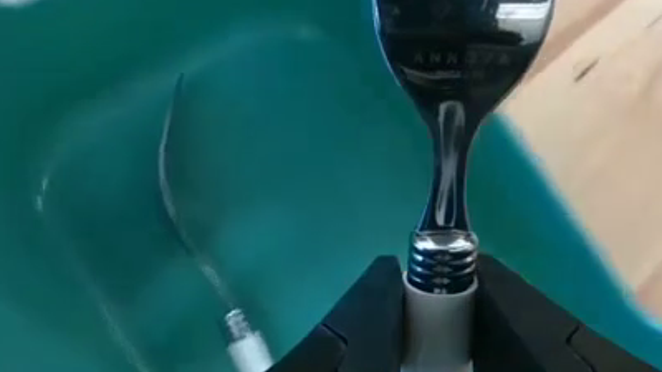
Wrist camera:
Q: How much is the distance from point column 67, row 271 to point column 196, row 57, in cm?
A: I get 7.9 cm.
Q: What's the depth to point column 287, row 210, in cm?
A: Point column 287, row 210 sits about 18.4 cm away.
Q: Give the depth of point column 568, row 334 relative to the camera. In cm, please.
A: 6.8 cm or so.
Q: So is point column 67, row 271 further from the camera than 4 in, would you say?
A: yep
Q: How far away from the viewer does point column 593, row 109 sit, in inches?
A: I'd estimate 8.0 in.
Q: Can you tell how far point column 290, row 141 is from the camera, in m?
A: That's 0.189 m.
